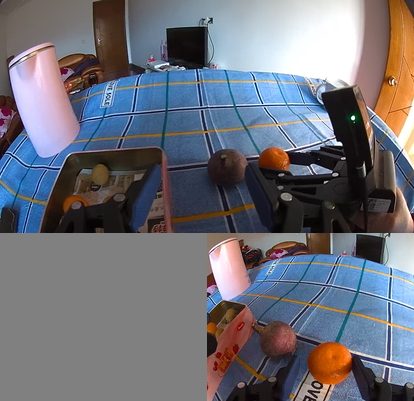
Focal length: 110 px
Operator: Depth reading at the orange seen at [330, 363]?
Robot: 0.096m
Operator: Please identify which of the sofa seen at [285, 248] and the dark television seen at [370, 248] is nearest the camera.
Robot: The dark television
Operator: What is the depth value of point [305, 375]?
Robot: 0.118m
Operator: what is distance of point [312, 329] to the camera
Robot: 0.172m
Operator: How far does the sofa seen at [285, 248] sit from the orange seen at [330, 363]?
Robot: 3.810m
Operator: Where along the depth axis is point [296, 356], counting from the camera?
Robot: 0.109m
Operator: Point [387, 251] is further than point [316, 301] by how much?
Robot: 0.825m
